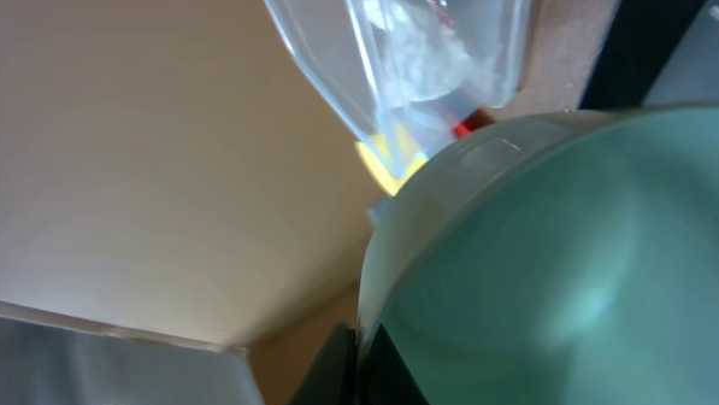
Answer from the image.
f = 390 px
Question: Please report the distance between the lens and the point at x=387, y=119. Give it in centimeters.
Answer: about 32.3 cm

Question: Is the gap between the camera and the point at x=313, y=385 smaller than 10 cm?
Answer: yes

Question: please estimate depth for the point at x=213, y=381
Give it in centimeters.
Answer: about 136.7 cm

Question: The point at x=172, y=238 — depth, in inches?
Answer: about 32.2 in

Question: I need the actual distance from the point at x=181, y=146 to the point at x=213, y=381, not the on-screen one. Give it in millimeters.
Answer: about 1032 mm

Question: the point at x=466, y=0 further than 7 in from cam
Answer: yes

